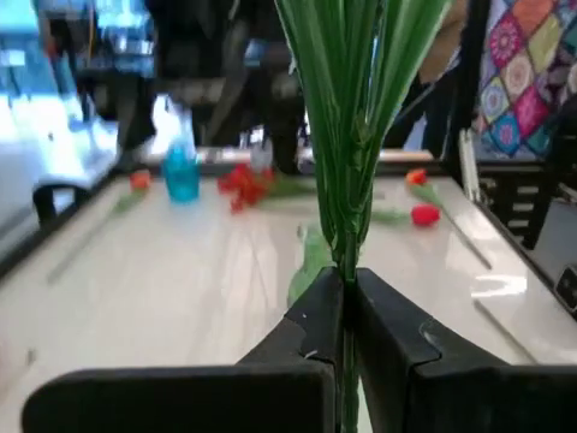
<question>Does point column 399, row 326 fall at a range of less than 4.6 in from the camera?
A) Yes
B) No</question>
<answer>A</answer>
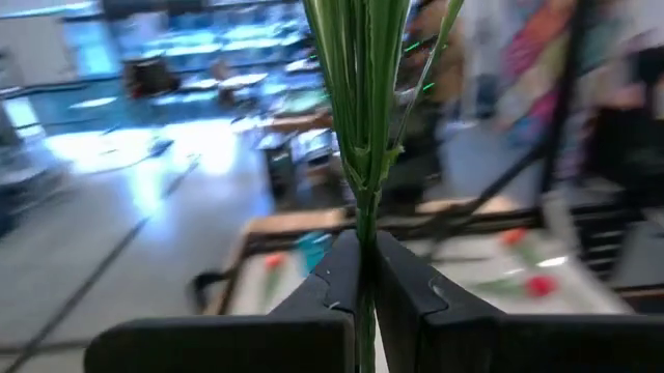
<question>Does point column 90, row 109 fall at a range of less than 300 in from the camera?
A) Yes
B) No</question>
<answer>A</answer>
